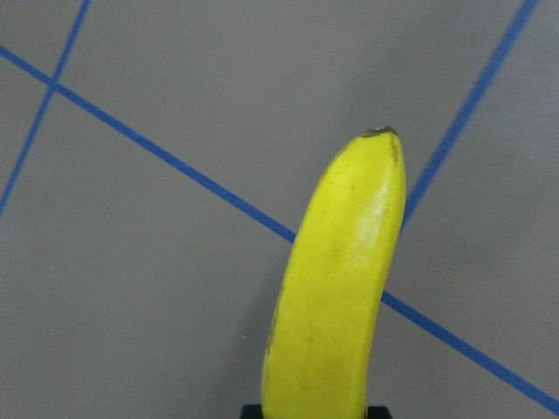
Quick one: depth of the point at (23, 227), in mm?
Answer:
around 469 mm
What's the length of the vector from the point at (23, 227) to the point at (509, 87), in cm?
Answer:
around 51.8 cm
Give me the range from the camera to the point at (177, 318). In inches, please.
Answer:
around 16.0 in
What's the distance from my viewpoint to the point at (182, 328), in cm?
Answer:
around 40.5 cm
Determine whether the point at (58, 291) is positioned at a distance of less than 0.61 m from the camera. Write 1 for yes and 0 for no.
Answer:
1
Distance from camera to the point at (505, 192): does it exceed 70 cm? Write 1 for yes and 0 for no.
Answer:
0
